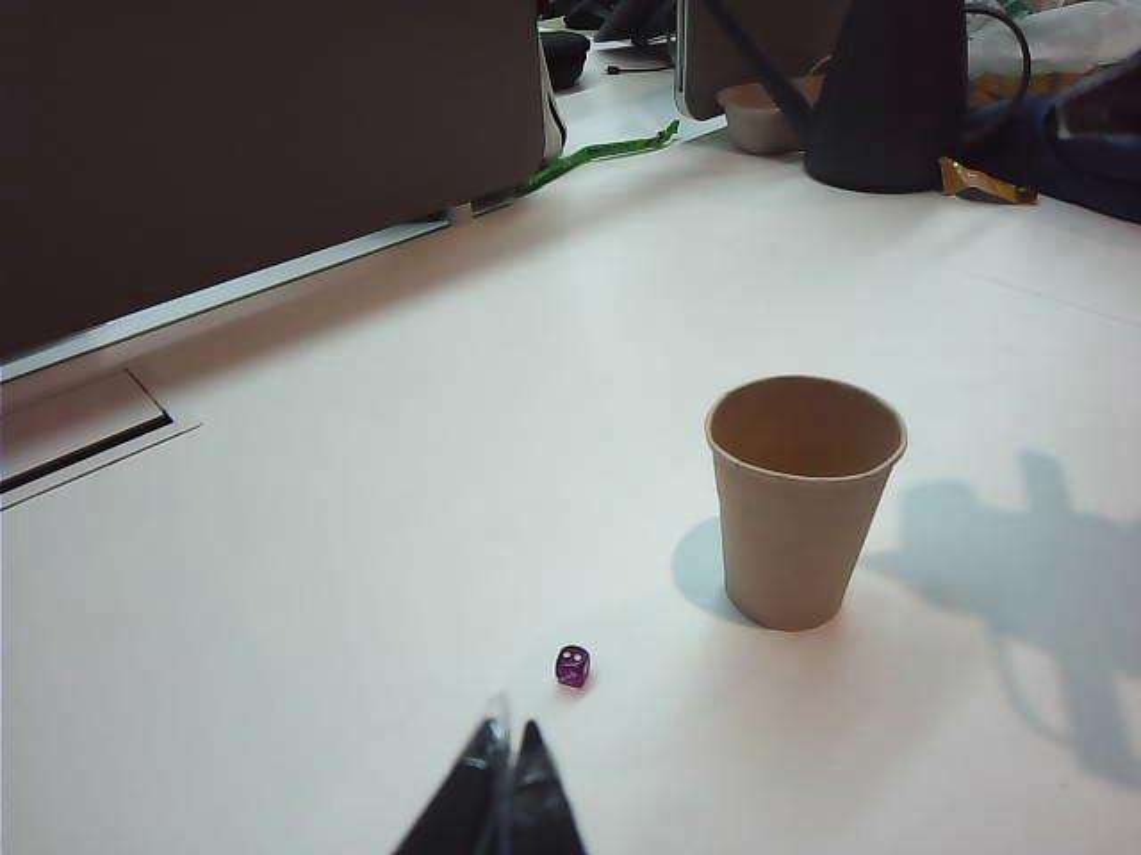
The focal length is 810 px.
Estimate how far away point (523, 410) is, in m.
0.505
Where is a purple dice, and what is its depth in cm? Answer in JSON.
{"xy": [571, 668], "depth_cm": 33.2}
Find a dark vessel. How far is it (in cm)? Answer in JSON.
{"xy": [883, 91], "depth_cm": 73.3}
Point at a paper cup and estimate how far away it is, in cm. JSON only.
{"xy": [803, 501], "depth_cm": 29.7}
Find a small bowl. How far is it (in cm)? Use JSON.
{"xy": [767, 116], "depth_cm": 84.6}
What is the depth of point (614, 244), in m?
0.703
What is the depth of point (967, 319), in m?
0.567
